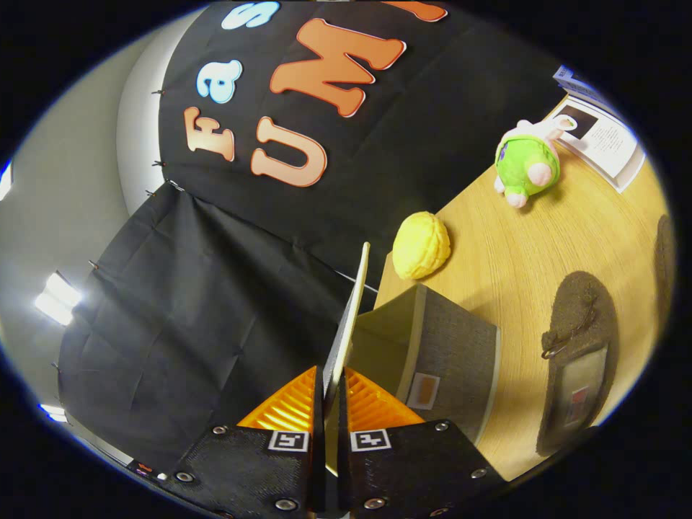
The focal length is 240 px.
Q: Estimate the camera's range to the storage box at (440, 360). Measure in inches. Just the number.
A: 7.7
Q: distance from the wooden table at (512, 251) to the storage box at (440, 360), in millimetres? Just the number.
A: 275
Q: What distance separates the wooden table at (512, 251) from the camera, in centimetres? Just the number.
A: 33.8
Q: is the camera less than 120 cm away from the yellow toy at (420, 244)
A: Yes
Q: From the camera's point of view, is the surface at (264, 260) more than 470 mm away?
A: Yes
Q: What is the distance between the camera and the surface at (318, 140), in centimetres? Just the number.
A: 66.9
